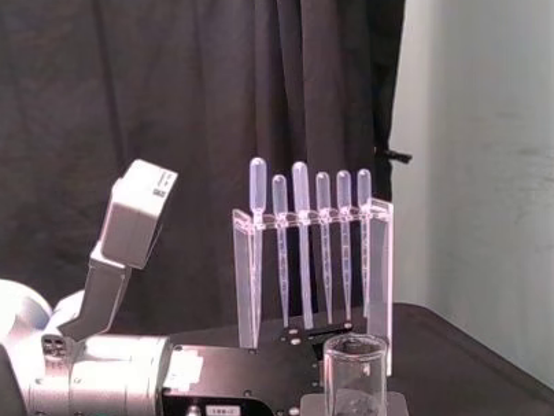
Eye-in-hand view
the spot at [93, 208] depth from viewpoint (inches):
46.7
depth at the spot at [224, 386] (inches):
13.2
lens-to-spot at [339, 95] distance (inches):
33.9
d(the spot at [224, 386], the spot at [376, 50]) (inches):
35.0
